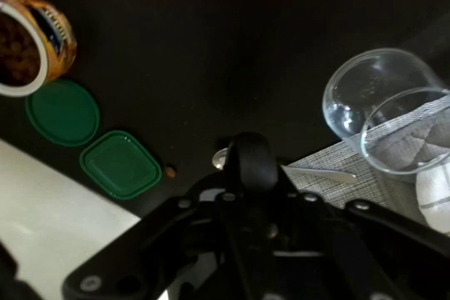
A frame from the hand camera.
true width of the squarish green lid @ (121, 165) (centimetres): 9
the round green lid @ (64, 114)-the can @ (61, 54) closer to camera: can
